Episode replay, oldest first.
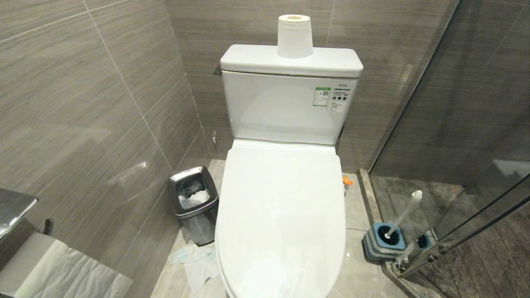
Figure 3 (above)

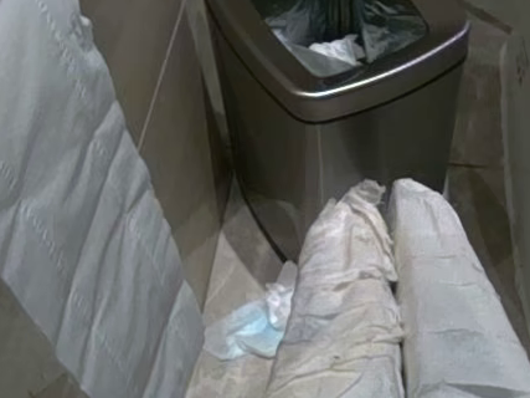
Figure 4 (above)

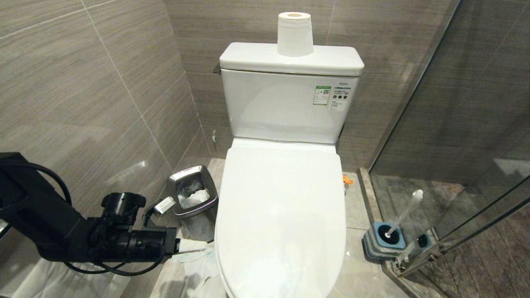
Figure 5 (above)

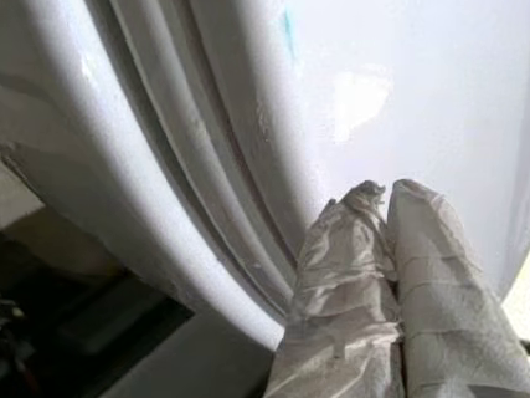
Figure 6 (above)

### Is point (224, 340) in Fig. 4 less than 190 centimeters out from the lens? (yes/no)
yes

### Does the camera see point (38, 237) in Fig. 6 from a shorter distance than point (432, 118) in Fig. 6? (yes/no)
no

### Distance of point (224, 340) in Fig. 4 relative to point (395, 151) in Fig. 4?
26.2 centimeters

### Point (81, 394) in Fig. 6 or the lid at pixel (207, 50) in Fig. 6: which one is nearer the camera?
the lid at pixel (207, 50) in Fig. 6

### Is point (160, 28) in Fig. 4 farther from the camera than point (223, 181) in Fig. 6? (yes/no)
yes

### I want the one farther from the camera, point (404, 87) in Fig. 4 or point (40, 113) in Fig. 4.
point (404, 87) in Fig. 4

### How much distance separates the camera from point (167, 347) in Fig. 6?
46.1 centimeters

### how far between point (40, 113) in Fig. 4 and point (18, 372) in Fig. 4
23.8 centimeters

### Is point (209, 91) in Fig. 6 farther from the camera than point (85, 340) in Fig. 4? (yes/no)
no

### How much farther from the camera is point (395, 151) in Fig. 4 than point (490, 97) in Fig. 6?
42.1 centimeters

